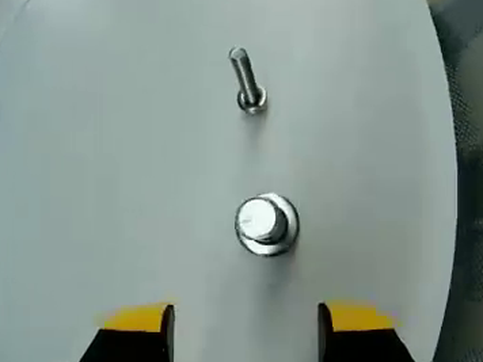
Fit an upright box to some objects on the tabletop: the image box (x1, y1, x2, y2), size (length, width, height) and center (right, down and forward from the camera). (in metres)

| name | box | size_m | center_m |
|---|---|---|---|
| silver metal bolt | [229, 47, 267, 114] | [0.019, 0.016, 0.062] | [0.004, -0.058, 0.170] |

